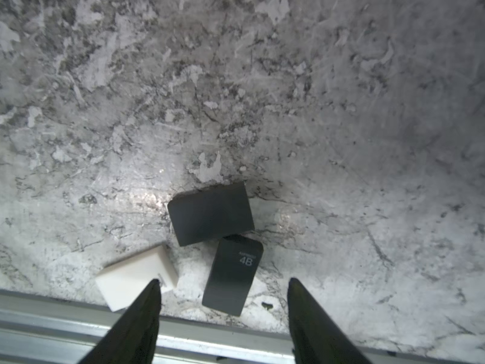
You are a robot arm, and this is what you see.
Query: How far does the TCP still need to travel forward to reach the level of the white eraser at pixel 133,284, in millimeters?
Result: 21 mm
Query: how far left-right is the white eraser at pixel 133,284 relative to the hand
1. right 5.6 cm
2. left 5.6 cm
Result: 2
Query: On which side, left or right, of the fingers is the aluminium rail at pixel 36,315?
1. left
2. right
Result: 1
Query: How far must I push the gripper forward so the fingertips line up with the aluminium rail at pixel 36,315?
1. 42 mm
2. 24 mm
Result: 2
